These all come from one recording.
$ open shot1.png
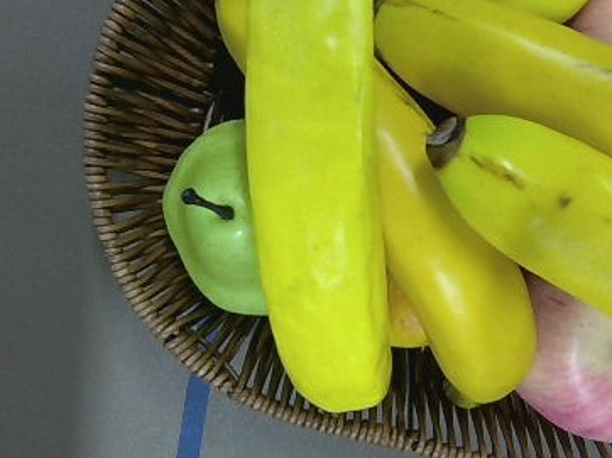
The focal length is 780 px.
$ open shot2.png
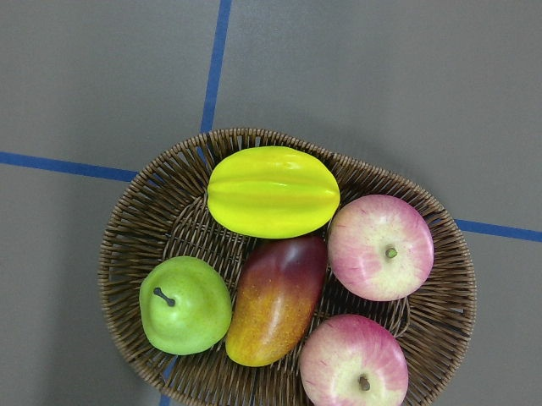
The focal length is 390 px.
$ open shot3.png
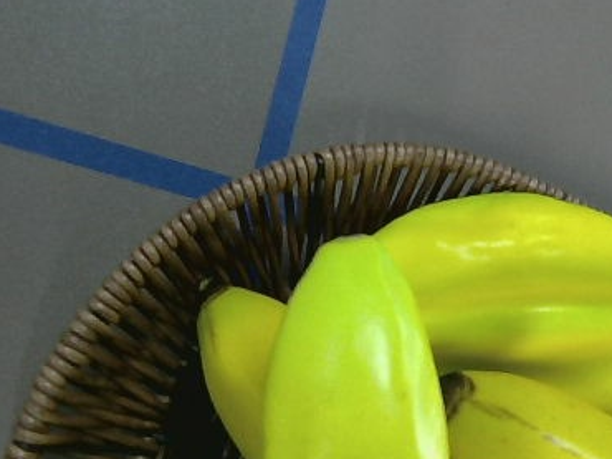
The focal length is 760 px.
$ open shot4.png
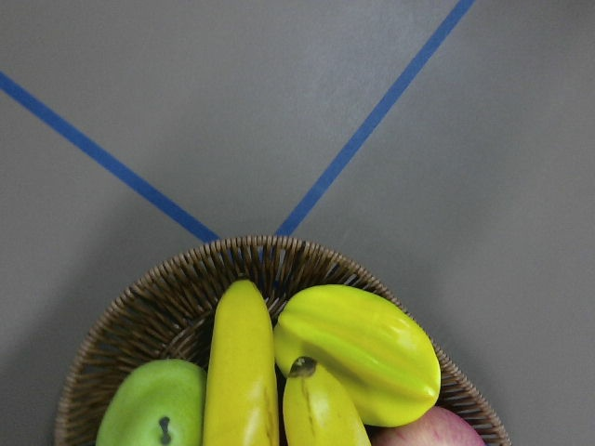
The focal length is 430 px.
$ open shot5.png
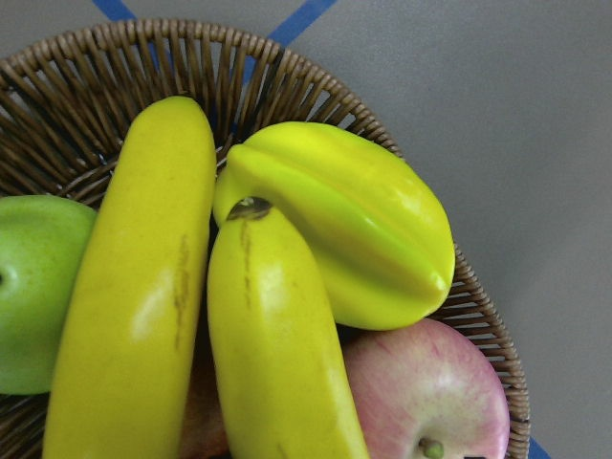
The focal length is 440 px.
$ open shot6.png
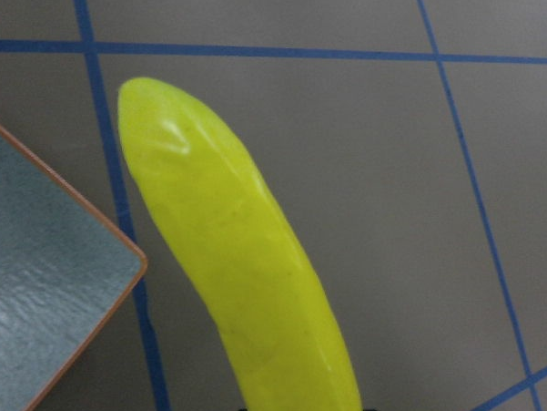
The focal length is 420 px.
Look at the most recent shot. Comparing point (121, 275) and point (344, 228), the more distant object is point (344, 228).
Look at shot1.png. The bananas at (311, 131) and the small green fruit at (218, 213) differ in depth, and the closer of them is the bananas.
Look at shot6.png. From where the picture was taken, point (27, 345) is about 23.4 centimeters away.
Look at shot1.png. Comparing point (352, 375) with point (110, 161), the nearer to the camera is point (352, 375).
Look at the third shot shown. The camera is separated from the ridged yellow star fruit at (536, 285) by 20.0 centimeters.
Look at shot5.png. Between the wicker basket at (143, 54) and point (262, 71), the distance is 5.0 centimeters.
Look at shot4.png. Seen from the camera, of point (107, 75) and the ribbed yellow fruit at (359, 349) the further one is point (107, 75).
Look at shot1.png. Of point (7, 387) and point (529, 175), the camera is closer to point (529, 175).
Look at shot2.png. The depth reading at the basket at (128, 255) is 32.3 centimeters.
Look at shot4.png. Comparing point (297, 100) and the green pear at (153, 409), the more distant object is point (297, 100).
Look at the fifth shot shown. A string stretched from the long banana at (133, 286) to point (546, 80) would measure 24.5 centimeters.
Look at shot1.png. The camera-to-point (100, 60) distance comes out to 28.9 centimeters.
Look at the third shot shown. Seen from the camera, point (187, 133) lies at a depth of 24.4 centimeters.
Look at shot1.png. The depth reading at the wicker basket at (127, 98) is 30.0 centimeters.
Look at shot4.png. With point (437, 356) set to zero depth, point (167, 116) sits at 4.1 centimeters.
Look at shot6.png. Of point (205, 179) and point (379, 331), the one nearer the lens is point (205, 179).
